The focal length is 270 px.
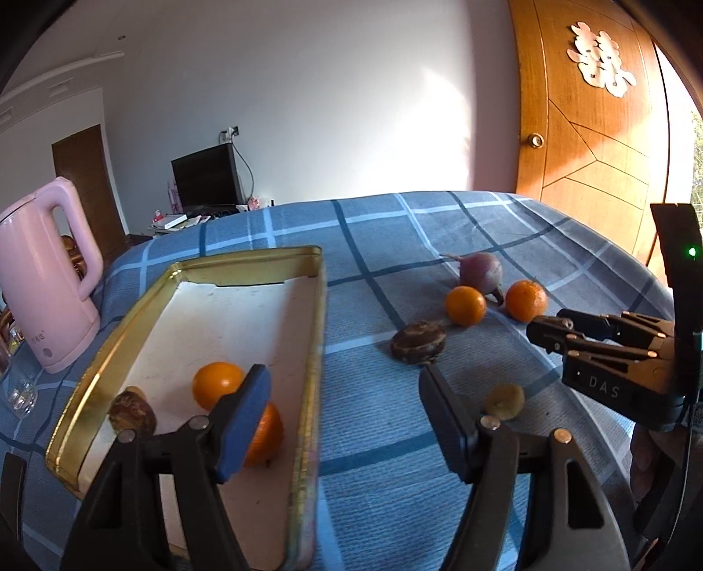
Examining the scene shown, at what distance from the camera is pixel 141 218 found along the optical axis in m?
2.678

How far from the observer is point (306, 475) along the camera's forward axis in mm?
105

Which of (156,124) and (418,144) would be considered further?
(156,124)

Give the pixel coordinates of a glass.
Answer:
[20, 391]

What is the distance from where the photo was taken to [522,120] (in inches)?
27.27

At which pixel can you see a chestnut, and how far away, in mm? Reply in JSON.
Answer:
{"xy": [132, 413], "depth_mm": 132}

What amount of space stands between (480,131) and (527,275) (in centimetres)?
100.3

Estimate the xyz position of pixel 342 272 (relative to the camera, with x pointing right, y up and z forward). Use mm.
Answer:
(-2, 34, 327)

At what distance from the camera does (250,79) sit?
117.3cm

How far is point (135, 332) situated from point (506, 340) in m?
0.366

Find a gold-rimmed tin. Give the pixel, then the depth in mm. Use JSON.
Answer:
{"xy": [317, 352], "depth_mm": 168}

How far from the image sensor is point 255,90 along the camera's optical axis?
1215 mm

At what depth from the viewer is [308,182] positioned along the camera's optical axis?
57.41 inches

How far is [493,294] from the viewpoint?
263 millimetres

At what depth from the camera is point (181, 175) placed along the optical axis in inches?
66.11

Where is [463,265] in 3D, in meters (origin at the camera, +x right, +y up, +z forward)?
(0.129, 0.038, 0.268)

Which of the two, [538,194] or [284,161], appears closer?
[538,194]

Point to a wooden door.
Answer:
(593, 132)

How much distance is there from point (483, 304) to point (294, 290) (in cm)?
19.8

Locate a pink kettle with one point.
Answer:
(44, 281)

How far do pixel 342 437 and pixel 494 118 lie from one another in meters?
1.288

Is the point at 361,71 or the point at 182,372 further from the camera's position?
the point at 361,71
